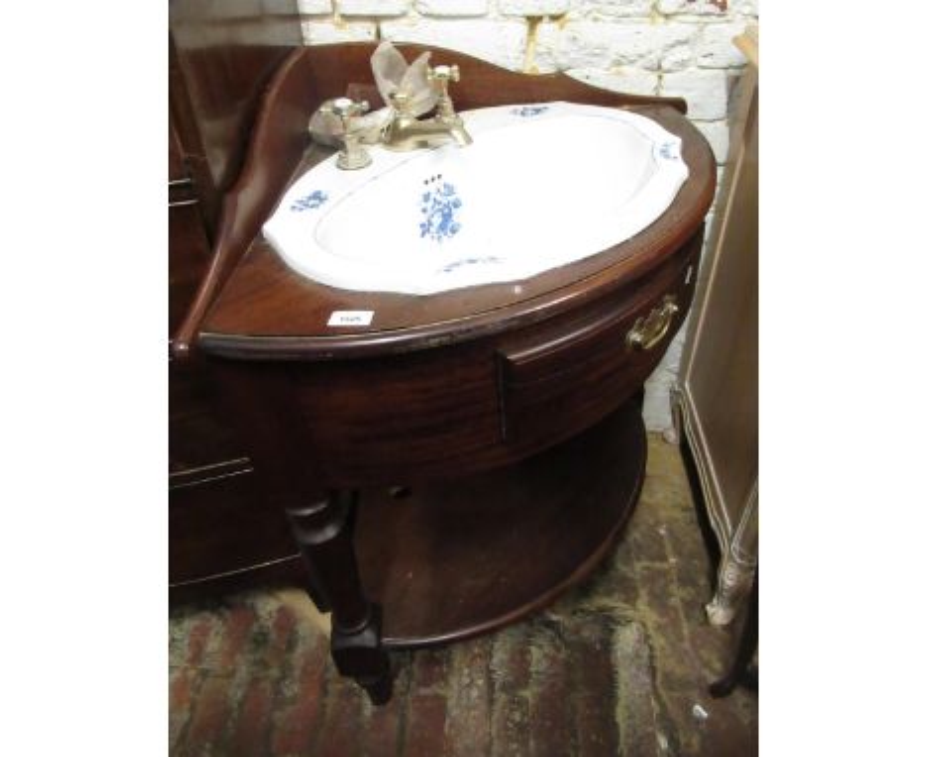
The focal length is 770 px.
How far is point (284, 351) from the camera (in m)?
0.795
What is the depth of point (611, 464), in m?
1.497
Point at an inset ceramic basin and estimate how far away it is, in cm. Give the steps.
Pixel: (482, 203)
Opposite edges: (276, 246), (680, 159)
Size in the image = sqrt((680 - 276)**2 + (246 - 159)**2) = 413 px
True size ~ 60.3 cm
Depth = focal length * true size / size in the image = 770 * 60.3 / 413 = 112.4 cm
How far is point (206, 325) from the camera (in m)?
0.825
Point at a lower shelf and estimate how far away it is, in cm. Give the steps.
Pixel: (498, 536)
Opposite edges: (373, 599), (646, 454)
Size in the image = sqrt((646 - 373)**2 + (599 - 454)**2) = 309 px
True size ~ 56.2 cm
Depth = focal length * true size / size in the image = 770 * 56.2 / 309 = 140.0 cm
